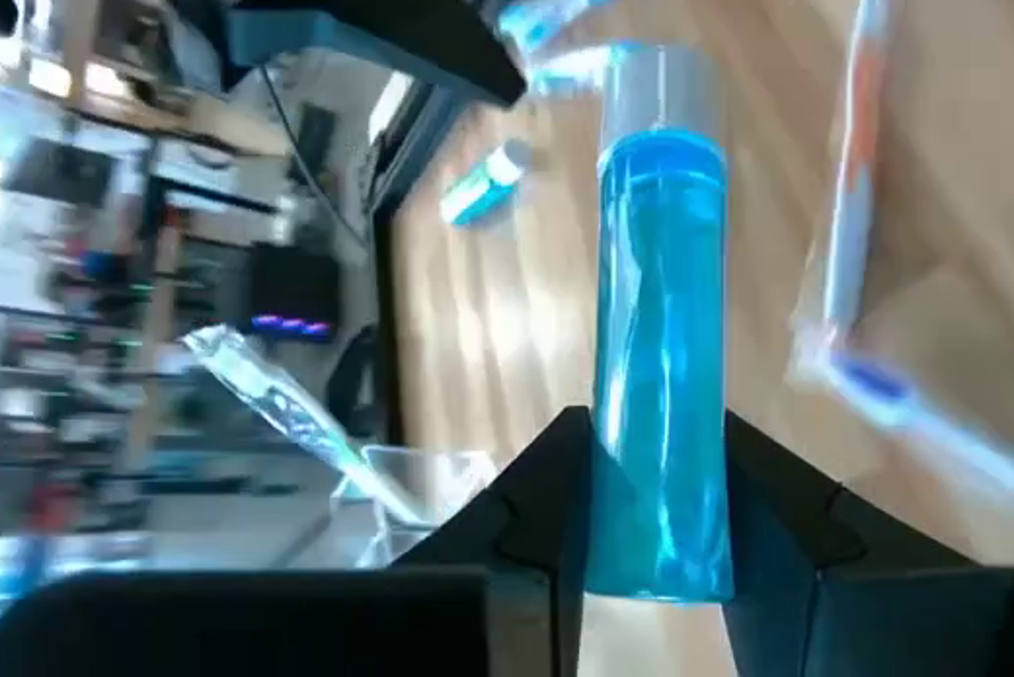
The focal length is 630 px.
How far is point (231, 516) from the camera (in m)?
3.36
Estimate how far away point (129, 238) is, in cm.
341.1
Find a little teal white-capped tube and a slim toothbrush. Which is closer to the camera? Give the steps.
Little teal white-capped tube: at (658, 557), depth ≈ 7.7 cm
Slim toothbrush: at (878, 393), depth ≈ 19.1 cm
Comparison: 7.7 < 19.1
Answer: little teal white-capped tube
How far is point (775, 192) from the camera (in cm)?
26.3
